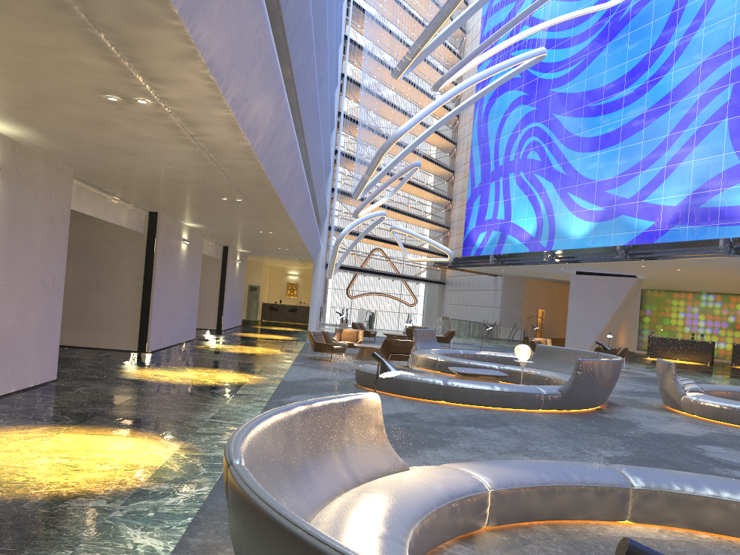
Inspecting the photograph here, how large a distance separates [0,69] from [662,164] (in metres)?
26.4

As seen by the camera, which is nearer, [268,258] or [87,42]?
[87,42]

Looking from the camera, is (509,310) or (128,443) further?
(509,310)

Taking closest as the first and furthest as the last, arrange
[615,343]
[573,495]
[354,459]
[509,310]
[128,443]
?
[354,459] → [573,495] → [128,443] → [615,343] → [509,310]

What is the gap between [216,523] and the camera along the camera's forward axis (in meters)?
4.78

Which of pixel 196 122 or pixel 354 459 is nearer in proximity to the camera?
pixel 354 459

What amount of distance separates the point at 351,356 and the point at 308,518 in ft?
52.9

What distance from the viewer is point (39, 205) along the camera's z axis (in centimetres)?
971

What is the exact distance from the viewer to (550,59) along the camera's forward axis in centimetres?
3548

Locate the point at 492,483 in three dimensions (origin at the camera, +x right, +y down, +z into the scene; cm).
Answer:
(94, 159, 511)

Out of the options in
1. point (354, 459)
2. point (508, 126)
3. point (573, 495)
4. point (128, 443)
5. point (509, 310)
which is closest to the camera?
point (354, 459)

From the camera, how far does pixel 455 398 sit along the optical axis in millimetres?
11558

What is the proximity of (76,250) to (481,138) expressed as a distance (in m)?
30.3

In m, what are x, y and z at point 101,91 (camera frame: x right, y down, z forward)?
(-2.51, -1.74, 6.27)

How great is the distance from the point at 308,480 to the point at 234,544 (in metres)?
1.55

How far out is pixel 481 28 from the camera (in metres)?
43.1

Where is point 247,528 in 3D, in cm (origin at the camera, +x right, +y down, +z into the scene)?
(-44, 90, 237)

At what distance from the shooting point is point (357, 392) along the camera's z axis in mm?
12254

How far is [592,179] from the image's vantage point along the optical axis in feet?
103

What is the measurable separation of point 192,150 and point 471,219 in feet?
113

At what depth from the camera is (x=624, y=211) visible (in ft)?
95.4

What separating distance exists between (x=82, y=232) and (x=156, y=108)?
10.6 metres

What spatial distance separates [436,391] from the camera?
38.3ft
